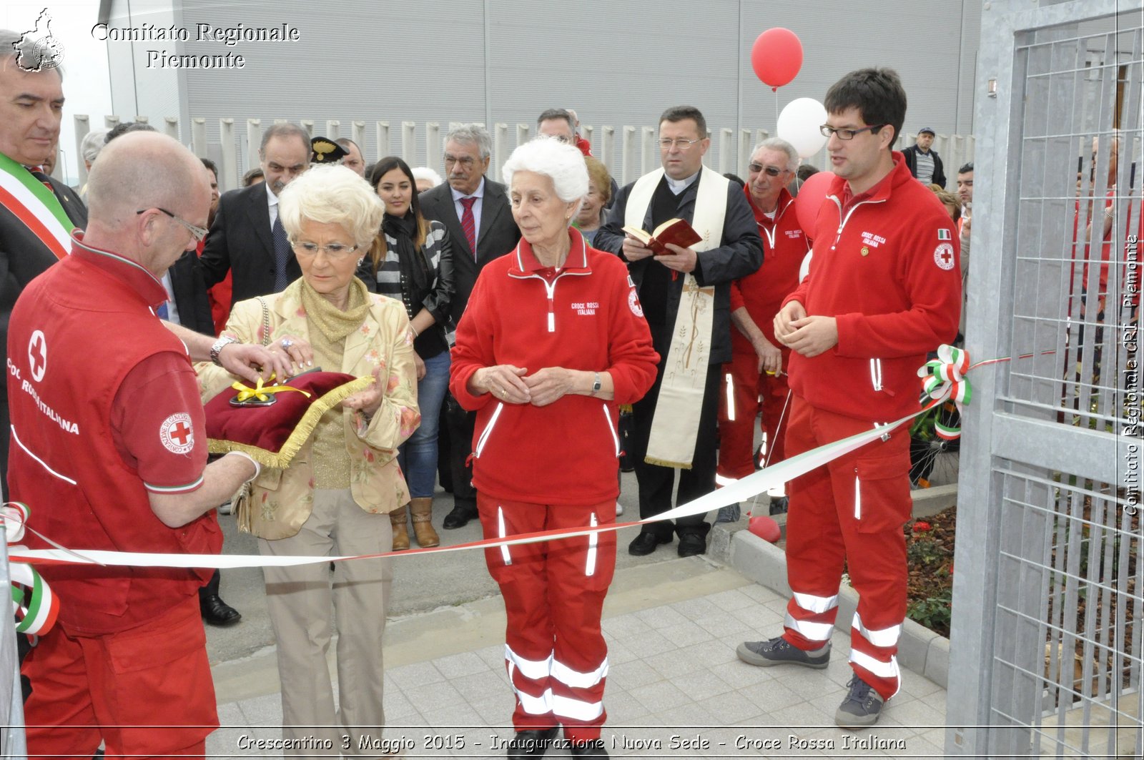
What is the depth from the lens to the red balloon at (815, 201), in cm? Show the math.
Edge pixels: (829, 171), (808, 238)
Physical size across the view ≈ 40.8 cm
Apparent size = √((829 − 808)² + (238 − 171)²) = 70 px
Focal length ≈ 920 px
Distance = focal length × physical size / apparent size = 920 × 40.8 / 70 = 536.2 cm
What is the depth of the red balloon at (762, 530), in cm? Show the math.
Edge pixels: (749, 520), (781, 536)
Physical size across the view ≈ 20.3 cm
Apparent size = √((781 − 749)² + (536 − 520)²) = 36 px
Distance = focal length × physical size / apparent size = 920 × 20.3 / 36 = 518.8 cm
